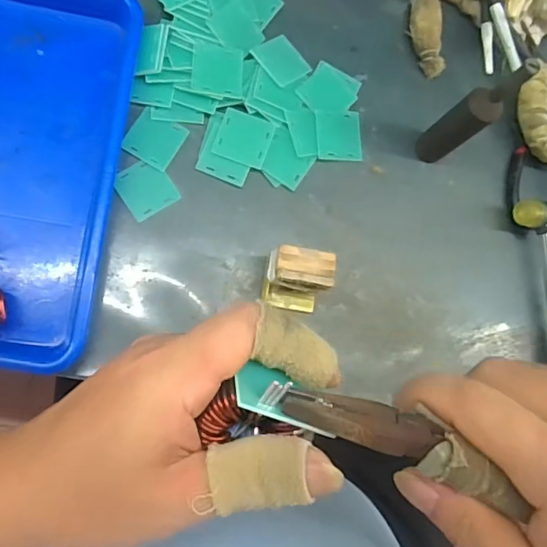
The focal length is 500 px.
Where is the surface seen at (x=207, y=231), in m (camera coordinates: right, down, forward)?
(-0.059, -0.037, 0.436)

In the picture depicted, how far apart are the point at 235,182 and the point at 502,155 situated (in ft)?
0.879

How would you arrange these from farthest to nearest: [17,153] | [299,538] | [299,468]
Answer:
[17,153]
[299,538]
[299,468]

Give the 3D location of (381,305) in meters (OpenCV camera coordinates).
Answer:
(0.096, 0.029, 0.461)

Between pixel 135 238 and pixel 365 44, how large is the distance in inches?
11.61

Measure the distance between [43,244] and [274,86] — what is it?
9.79 inches

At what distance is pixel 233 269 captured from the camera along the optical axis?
43.6 cm

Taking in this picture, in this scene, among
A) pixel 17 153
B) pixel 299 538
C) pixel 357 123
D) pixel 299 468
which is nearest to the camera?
pixel 299 468

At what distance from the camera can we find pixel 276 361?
0.200m

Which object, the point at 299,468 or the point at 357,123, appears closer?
the point at 299,468

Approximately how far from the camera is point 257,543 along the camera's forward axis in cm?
29.5

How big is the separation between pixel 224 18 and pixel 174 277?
24.2 centimetres

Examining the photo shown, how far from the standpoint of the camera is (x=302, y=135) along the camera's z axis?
46.0 cm

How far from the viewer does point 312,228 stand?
1.505ft

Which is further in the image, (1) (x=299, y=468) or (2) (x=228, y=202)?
(2) (x=228, y=202)

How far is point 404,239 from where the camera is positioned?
1.562ft

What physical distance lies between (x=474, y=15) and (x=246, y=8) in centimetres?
22.8

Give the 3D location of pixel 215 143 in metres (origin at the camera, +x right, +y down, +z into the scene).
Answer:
(-0.053, -0.117, 0.446)

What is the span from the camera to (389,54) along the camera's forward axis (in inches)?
19.76

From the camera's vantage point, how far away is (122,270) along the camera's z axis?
1.360 feet

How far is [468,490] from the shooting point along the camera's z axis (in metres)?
0.204

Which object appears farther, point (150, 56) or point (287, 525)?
point (150, 56)

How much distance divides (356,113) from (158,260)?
23.3cm
